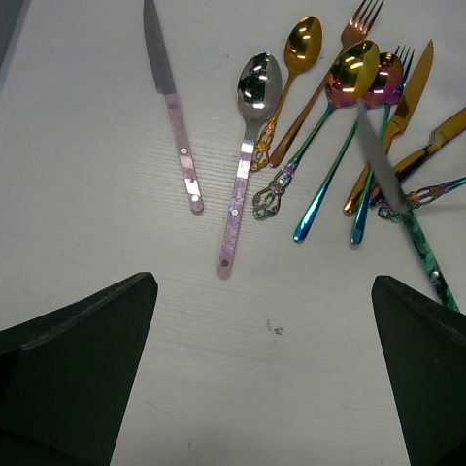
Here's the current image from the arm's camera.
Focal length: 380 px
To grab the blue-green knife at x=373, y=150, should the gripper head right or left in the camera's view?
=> right
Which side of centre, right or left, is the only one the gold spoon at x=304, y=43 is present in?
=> right
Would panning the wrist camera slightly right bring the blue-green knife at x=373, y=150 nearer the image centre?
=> yes
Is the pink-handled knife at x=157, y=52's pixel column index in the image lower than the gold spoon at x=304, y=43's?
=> yes
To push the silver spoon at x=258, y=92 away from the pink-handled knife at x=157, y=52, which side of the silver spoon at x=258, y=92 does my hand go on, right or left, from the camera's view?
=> left
